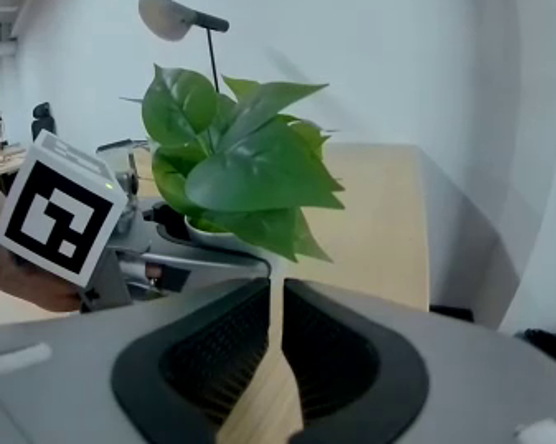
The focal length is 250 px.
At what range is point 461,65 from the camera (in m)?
0.510

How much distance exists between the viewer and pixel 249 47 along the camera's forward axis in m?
0.764

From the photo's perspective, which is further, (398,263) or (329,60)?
(329,60)

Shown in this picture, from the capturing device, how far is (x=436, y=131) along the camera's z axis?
63.5 cm

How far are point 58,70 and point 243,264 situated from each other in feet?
9.222

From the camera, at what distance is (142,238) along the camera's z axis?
167 millimetres

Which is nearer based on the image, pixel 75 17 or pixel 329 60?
pixel 329 60

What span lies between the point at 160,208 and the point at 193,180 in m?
0.108

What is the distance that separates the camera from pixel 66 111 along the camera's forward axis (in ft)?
5.733

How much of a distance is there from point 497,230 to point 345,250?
0.738 metres

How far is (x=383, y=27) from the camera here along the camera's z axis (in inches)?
21.69

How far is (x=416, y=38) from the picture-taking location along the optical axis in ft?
1.734

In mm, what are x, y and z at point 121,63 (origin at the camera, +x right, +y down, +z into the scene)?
(-947, -888, 1126)

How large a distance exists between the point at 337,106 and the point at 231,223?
73.1 cm

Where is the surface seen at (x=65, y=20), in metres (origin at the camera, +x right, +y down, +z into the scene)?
(-1.828, -1.556, 1.245)

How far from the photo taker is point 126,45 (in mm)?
1042

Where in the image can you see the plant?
(235, 155)

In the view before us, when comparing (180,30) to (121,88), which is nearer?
(180,30)
